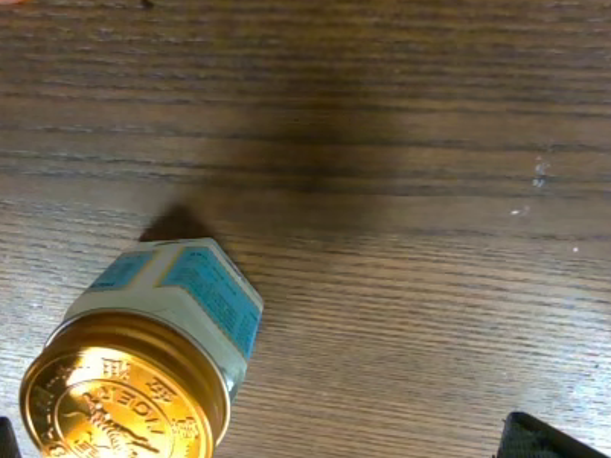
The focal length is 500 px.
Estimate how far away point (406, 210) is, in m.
0.121
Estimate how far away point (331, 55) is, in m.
0.109
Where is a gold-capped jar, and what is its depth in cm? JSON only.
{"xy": [134, 375], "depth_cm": 8.8}
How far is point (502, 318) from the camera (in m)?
0.128
